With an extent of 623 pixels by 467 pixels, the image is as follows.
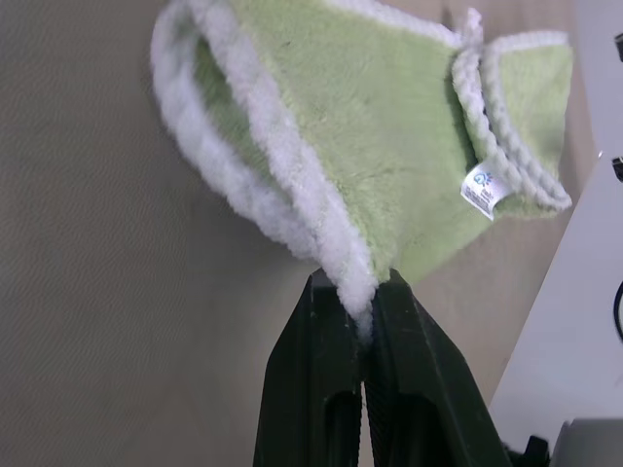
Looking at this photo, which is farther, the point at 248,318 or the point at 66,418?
the point at 248,318

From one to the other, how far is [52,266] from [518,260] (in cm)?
30.7

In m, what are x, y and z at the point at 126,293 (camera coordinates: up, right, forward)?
(-0.015, -0.047, 0.096)

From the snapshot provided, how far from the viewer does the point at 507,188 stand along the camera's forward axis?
17.9 centimetres

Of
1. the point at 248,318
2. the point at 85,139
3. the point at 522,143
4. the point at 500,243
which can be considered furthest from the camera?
the point at 500,243

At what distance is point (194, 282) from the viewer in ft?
0.354

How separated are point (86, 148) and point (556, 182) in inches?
7.62

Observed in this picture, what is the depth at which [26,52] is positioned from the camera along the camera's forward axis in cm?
8.4

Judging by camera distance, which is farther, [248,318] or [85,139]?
[248,318]

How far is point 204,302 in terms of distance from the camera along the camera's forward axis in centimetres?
11.0

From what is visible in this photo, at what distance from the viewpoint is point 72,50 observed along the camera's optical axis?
8.9cm

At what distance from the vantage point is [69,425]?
88mm

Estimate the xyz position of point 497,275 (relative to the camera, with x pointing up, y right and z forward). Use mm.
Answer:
(-29, 131, 270)

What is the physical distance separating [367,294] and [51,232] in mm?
71

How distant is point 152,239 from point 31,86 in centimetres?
4.3

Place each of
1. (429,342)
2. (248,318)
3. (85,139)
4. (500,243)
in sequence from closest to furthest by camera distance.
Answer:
(429,342) < (85,139) < (248,318) < (500,243)

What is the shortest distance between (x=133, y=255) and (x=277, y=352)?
0.052m

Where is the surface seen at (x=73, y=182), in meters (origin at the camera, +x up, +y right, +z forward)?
(0.012, -0.056, 0.088)

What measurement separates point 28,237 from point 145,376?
44 millimetres

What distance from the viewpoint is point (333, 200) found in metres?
0.077

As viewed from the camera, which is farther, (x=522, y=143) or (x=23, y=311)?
(x=522, y=143)

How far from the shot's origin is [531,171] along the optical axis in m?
0.177

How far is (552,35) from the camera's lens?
21.9 centimetres
